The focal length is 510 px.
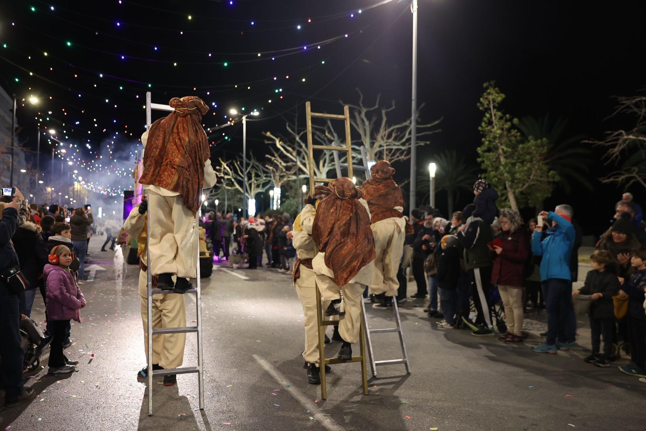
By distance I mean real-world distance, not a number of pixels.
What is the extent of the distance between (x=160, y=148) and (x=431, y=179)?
1313 centimetres

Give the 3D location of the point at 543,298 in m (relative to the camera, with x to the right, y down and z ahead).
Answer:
(4.69, 1.76, 10.80)

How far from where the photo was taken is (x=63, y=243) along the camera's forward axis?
6781mm

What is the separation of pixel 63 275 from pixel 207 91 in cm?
1426

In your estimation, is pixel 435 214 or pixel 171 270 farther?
pixel 435 214

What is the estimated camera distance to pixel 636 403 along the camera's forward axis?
512cm

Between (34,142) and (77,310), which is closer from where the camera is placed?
(77,310)

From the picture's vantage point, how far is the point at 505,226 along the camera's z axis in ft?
26.3

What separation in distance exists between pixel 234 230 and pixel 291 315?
1764 cm

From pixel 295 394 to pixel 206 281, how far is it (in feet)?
30.9

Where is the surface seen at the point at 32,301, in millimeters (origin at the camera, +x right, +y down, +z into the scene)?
(-4047, 1195, 7055)

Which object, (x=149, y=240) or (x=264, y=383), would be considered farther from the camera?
(x=264, y=383)

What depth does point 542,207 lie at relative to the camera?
42.5 m

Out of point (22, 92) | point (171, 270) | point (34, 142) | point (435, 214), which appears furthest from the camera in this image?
point (34, 142)

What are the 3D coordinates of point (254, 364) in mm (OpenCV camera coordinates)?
(-847, 1834, 6219)

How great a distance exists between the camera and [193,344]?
7262 mm

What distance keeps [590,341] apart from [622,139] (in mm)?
10805

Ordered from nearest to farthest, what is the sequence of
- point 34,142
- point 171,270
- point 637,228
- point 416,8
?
point 171,270 < point 637,228 < point 416,8 < point 34,142

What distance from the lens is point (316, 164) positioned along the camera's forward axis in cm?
4350

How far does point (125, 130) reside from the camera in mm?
25594

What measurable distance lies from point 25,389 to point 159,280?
1847 millimetres

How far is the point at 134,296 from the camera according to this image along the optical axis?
11.3 meters

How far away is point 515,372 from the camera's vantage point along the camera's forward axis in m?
6.22
